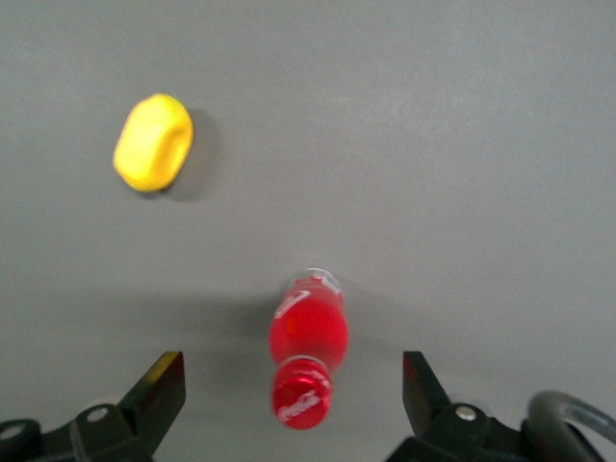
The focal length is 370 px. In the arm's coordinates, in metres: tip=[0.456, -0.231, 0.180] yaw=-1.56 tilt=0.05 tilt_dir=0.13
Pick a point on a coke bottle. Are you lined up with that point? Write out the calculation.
Coke bottle: at (308, 346)
Going straight down, the gripper lands at: (296, 317)
Error right in the image ≈ 0.007 m
Error up in the image ≈ -0.011 m
Image right, in the arm's axes = (cos(yaw), sin(yaw)) = (cos(-1.56), sin(-1.56)) = (0.011, -1.000)
Image up, in the arm's axes = (-sin(yaw), cos(yaw)) = (1.000, 0.011)
Move = error right × image right + error up × image up = 0.007 × (0.011, -1.000) + (-0.011) × (1.000, 0.011) = (-0.011, -0.007) m
Target = tip + move = (0.456, -0.231) + (-0.011, -0.007) = (0.445, -0.238) m
Distance to move = √((-0.011)² + (-0.007)²) = 0.013 m
Lined up (within 0.02 m)? 0.013 < 0.02, so yes
